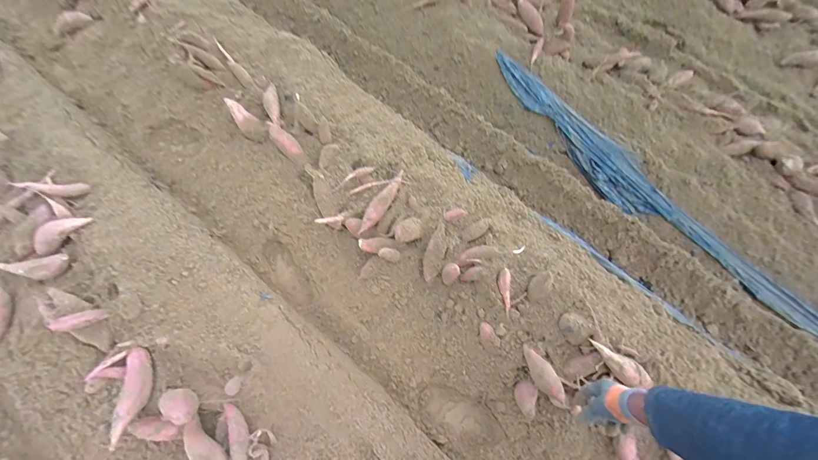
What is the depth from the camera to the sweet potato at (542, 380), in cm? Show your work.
Edge pixels: (522, 345), (567, 409)
Real size parallel to the image plane: about 23.1 cm
Apparent size = sqrt((567 - 522)^2 + (409 - 345)^2) = 78 px
Focal length: about 360 px
Depth = focal length * real size / apparent size = 360 * 23.1 / 78 = 106.6 cm
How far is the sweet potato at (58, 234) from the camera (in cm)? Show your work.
Edge pixels: (40, 256), (87, 217)
Real size parallel to the image plane: about 21.0 cm
Apparent size = sqrt((87 - 40)^2 + (256 - 217)^2) = 61 px
Depth = focal length * real size / apparent size = 360 * 21.0 / 61 = 123.9 cm
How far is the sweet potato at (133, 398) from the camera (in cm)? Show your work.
Edge pixels: (137, 347), (113, 450)
Real size parallel to the image plane: about 30.8 cm
Apparent size = sqrt((137 - 113)^2 + (450 - 347)^2) = 106 px
Depth = focal length * real size / apparent size = 360 * 30.8 / 106 = 104.6 cm
